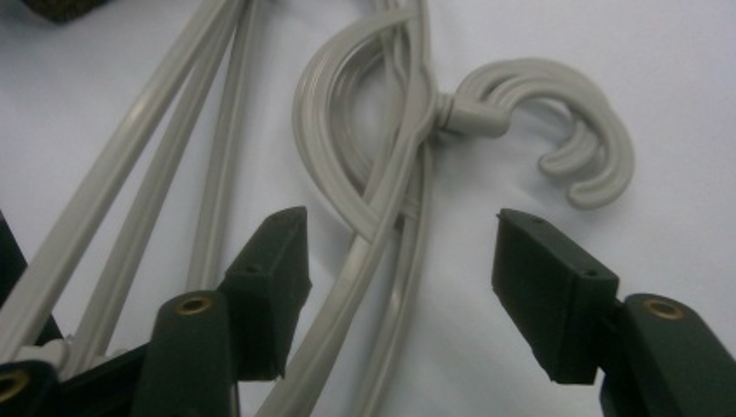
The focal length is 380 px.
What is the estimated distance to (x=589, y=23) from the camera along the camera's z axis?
0.719ft

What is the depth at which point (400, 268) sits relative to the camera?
15.0 centimetres

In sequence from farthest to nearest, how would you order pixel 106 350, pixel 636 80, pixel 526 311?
1. pixel 636 80
2. pixel 106 350
3. pixel 526 311

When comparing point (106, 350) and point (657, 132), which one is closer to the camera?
point (106, 350)

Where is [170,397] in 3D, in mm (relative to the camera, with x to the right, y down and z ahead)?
(-24, 23, 46)

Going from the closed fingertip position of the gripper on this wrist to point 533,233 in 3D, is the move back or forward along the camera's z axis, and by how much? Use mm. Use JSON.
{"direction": "back", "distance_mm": 29}

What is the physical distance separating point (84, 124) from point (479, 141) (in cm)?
20.9

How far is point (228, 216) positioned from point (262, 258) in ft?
0.344

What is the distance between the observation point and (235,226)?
6.59 inches

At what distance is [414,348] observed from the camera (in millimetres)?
139

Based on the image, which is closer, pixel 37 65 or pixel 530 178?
pixel 530 178

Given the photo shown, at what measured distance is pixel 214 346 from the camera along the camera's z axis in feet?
0.180

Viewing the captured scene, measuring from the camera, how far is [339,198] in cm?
14.8

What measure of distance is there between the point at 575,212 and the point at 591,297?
106 mm

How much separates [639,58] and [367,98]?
5.90 inches

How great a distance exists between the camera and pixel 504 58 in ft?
0.686

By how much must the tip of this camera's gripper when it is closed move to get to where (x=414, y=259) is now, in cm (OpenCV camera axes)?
(1.0, 1.4, 3.8)

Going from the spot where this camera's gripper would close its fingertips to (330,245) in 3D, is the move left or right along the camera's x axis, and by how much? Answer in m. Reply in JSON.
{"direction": "left", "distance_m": 0.024}

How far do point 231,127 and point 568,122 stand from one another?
0.169 metres

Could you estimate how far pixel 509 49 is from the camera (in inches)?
8.34

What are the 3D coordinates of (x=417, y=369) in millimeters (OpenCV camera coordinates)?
(18, 58, 135)

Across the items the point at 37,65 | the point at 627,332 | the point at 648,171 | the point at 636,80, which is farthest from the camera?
the point at 37,65

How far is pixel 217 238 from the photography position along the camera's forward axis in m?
0.163

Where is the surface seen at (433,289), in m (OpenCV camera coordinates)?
(0.026, 0.032, 0.149)

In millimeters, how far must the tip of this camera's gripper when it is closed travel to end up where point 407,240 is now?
43

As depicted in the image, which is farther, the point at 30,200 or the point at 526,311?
the point at 30,200

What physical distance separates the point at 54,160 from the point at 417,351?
201mm
